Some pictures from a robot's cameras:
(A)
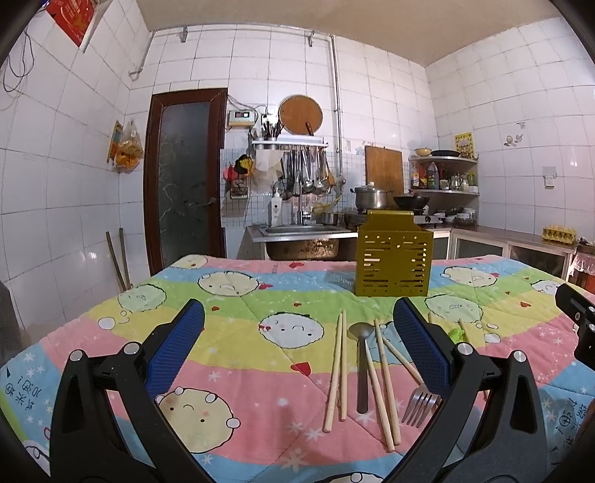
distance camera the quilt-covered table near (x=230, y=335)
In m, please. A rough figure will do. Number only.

0.3

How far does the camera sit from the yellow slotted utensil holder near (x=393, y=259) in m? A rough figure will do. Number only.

0.4

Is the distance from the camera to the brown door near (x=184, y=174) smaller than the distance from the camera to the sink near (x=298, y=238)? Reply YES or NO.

NO.

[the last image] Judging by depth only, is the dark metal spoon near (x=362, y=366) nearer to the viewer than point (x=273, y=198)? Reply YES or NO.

YES.

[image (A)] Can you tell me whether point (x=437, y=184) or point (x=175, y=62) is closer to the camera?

point (x=175, y=62)

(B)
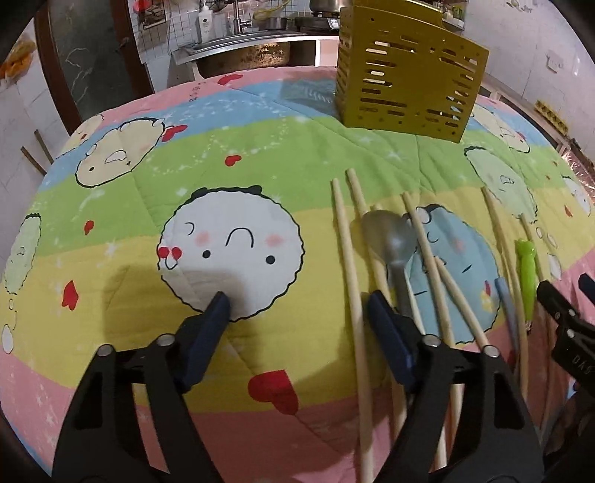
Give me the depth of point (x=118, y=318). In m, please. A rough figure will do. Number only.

0.1

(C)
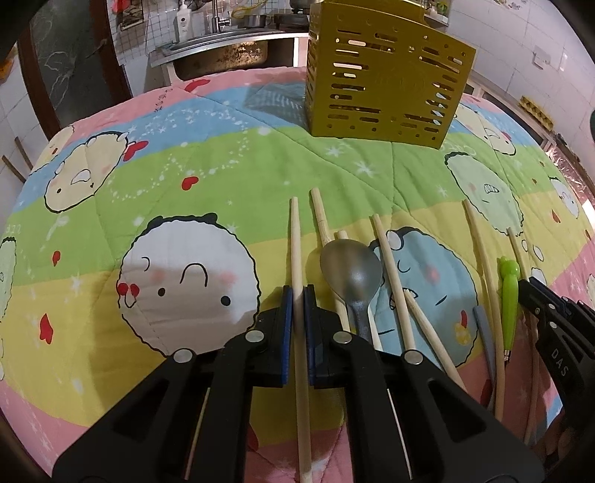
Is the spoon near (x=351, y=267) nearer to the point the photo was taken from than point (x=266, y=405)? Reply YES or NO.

NO.

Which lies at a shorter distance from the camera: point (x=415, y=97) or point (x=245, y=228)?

point (x=245, y=228)

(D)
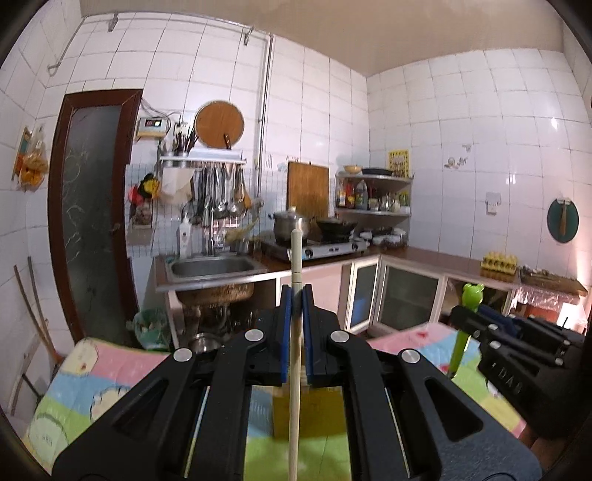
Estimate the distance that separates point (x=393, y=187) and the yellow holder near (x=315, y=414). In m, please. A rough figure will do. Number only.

2.2

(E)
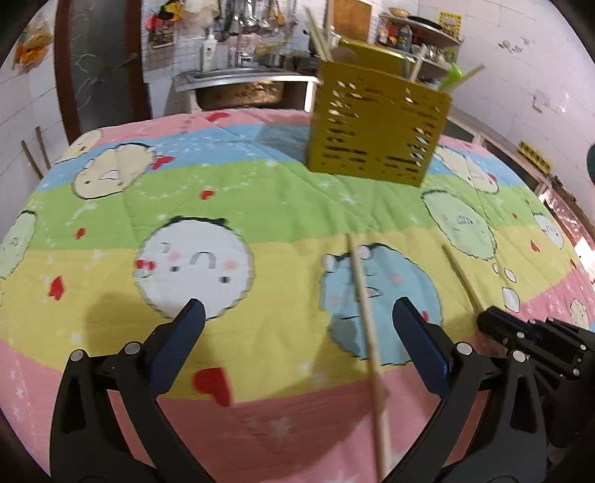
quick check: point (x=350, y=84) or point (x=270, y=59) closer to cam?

point (x=350, y=84)

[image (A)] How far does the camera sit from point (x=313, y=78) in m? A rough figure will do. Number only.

1.7

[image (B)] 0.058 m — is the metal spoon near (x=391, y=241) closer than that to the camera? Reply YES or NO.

NO.

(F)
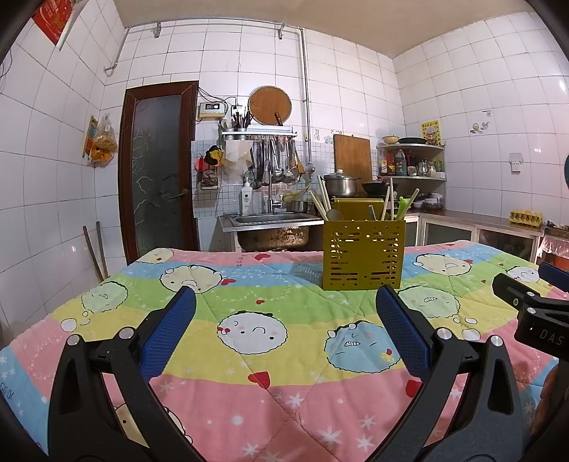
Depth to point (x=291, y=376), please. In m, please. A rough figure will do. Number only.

0.2

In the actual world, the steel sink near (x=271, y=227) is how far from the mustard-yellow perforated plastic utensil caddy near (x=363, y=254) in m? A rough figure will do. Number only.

0.8

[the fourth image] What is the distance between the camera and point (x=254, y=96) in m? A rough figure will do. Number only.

1.5

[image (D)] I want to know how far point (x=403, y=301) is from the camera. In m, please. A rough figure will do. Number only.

1.6

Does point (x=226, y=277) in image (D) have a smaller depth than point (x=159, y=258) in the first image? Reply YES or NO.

YES.

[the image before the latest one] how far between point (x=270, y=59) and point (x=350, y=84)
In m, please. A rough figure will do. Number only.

1.4

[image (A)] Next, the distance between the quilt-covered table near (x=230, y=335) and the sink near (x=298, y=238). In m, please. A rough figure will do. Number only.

0.9

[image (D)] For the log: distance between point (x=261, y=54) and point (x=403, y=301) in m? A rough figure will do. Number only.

2.3

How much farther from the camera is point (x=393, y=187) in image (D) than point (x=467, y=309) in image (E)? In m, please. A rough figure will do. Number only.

1.9

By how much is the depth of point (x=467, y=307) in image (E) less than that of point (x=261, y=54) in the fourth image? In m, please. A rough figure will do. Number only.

1.3

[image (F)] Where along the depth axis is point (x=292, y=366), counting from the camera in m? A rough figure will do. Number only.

0.2

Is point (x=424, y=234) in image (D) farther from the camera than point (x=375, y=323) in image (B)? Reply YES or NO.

YES.

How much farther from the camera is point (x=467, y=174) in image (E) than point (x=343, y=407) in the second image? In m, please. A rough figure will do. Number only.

0.2

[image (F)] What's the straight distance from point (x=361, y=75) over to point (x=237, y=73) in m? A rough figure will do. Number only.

1.4

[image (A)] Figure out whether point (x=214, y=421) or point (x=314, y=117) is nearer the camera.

point (x=214, y=421)

